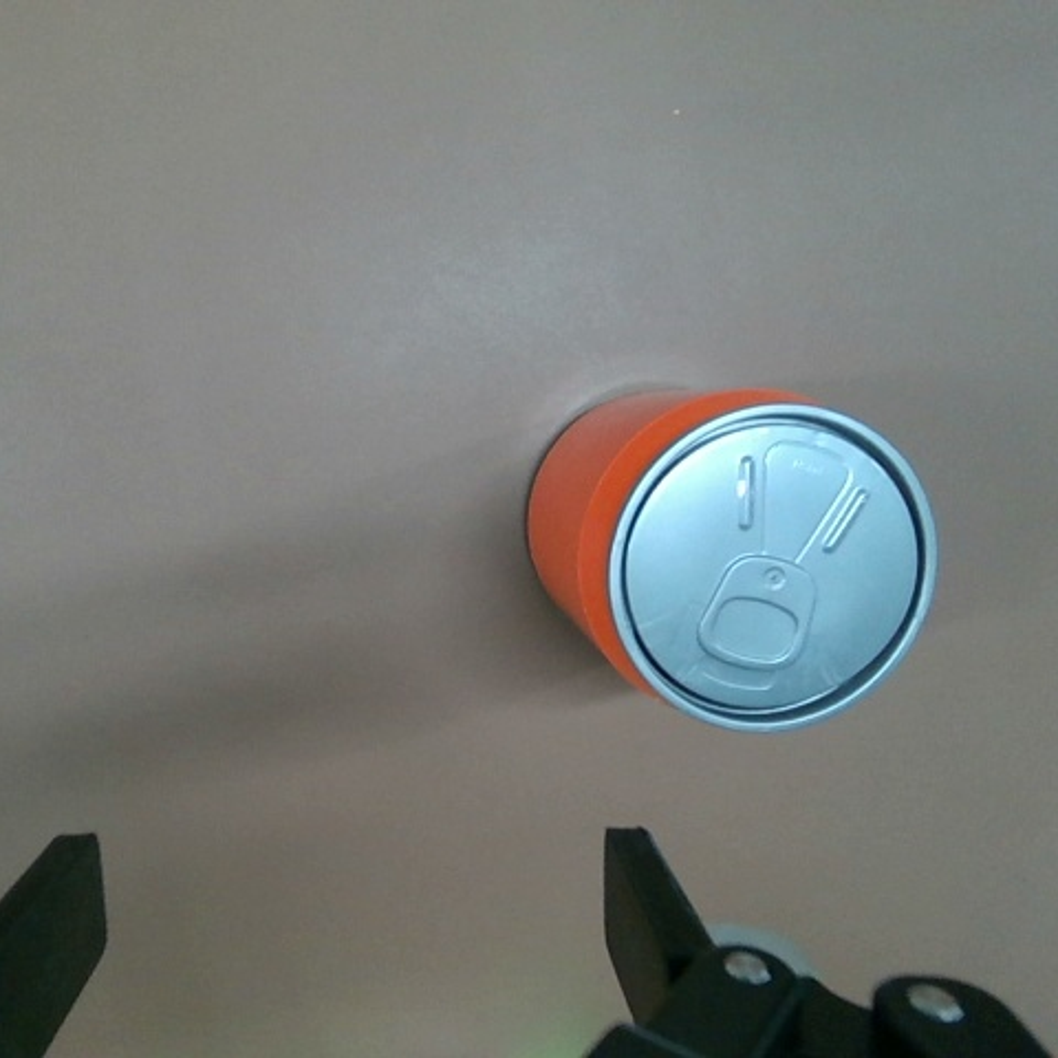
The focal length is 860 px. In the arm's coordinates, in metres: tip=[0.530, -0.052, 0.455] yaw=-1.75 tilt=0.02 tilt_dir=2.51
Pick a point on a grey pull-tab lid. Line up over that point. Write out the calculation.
Grey pull-tab lid: pixel (774, 545)
Going straight down, the gripper lands at: (396, 528)
Gap right in the image ~ 0.190 m
Gap up in the image ~ 0.016 m
Image right, in the arm's axes = (cos(yaw), sin(yaw)) = (cos(-1.75), sin(-1.75)) = (-0.178, -0.984)
Image up, in the arm's axes = (-sin(yaw), cos(yaw)) = (0.984, -0.178)
Move = gap right * image right + gap up * image up = 0.190 * (-0.178, -0.984) + 0.016 * (0.984, -0.178) = (-0.018, -0.190) m
New position = tip + move = (0.530, -0.052) + (-0.018, -0.190) = (0.512, -0.242) m
Length of the move = sqrt((-0.018)**2 + (-0.190)**2) = 0.191 m
Lined up to begin with (within 0.02 m)? 0.191 >= 0.02, so no
